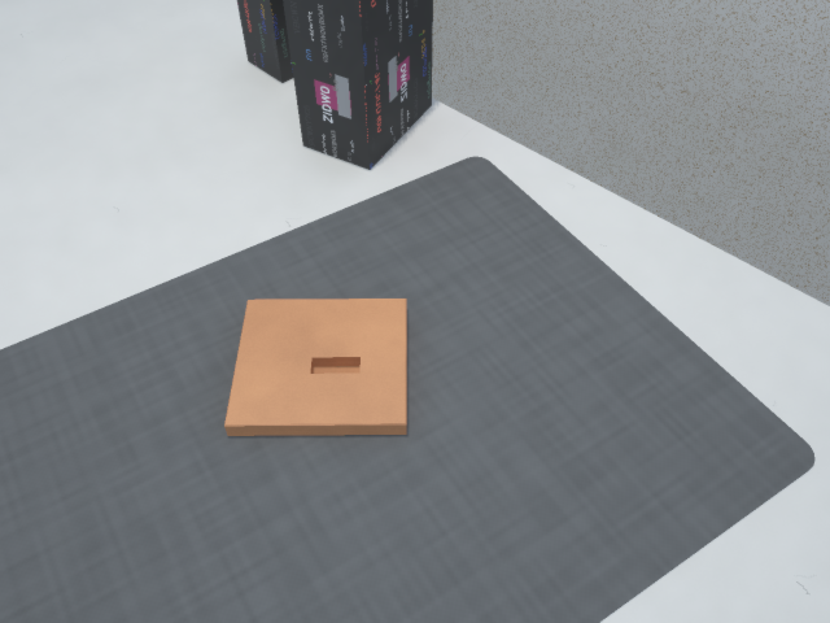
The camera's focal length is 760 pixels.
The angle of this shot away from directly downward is 41°.
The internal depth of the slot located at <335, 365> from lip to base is 0.007m.
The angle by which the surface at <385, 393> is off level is 0°.
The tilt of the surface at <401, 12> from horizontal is 90°.
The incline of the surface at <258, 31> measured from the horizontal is 90°.
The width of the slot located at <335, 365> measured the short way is 0.009m.
